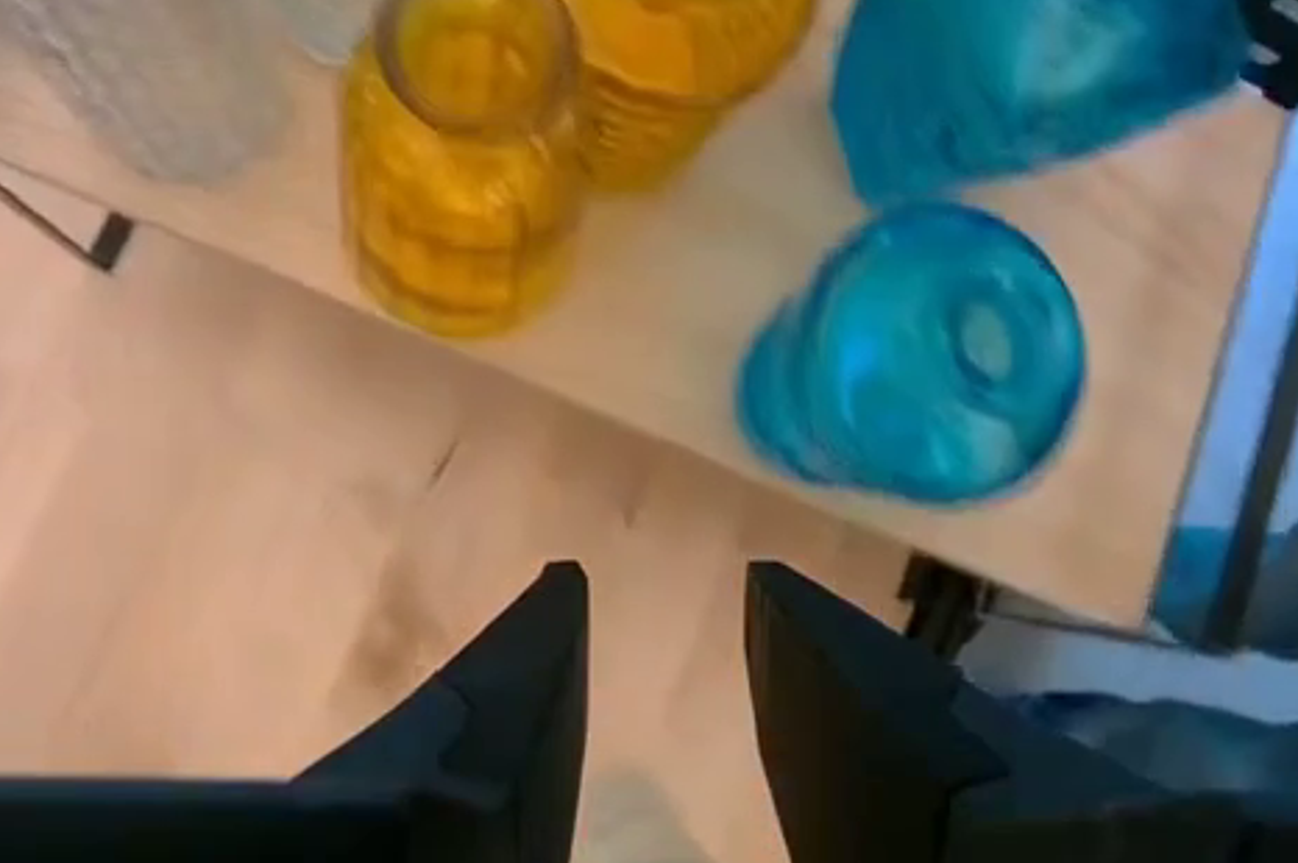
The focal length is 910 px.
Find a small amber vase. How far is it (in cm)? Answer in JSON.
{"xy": [463, 179], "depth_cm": 18.4}
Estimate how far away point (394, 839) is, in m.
0.04
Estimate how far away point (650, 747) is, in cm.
40.8
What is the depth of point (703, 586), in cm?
41.9
